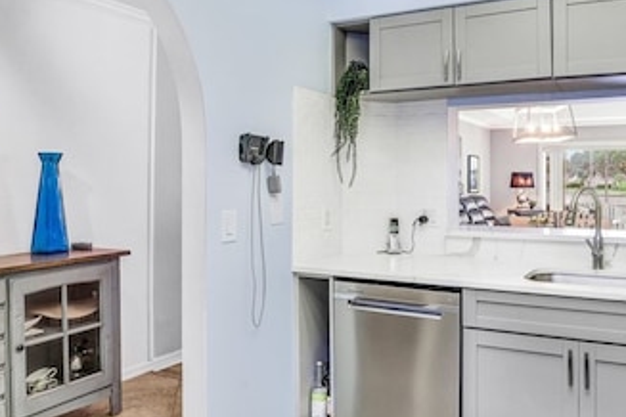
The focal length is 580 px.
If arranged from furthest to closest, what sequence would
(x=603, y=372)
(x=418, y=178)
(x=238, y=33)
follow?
(x=418, y=178) > (x=238, y=33) > (x=603, y=372)

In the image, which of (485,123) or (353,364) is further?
(485,123)

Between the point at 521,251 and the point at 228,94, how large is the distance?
1.61 meters

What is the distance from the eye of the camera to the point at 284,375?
9.39 ft

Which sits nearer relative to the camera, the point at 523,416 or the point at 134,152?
the point at 523,416

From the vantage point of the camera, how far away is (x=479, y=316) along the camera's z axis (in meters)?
2.33

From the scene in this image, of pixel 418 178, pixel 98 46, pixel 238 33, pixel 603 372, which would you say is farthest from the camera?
pixel 98 46

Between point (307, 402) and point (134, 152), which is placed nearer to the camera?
point (307, 402)

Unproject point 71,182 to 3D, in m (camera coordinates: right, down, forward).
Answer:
(-1.44, -0.17, 3.94)

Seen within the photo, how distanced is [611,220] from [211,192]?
2.00 m

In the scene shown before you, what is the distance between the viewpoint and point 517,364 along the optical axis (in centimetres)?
224

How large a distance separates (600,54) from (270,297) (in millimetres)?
1835

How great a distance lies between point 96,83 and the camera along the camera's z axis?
4.05 metres

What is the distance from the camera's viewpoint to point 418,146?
125 inches

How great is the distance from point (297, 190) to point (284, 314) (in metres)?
0.61

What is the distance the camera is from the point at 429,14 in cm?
275

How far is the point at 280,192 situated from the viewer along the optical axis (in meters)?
2.80

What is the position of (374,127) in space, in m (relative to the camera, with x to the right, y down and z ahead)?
(0.36, -0.46, 3.26)

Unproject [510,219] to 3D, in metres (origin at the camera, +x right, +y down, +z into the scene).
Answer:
(1.20, 0.07, 3.34)

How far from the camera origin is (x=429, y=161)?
3142mm

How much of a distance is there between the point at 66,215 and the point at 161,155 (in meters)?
0.83

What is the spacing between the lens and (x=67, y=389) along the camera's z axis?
3.41 meters

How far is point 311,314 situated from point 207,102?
3.93 ft
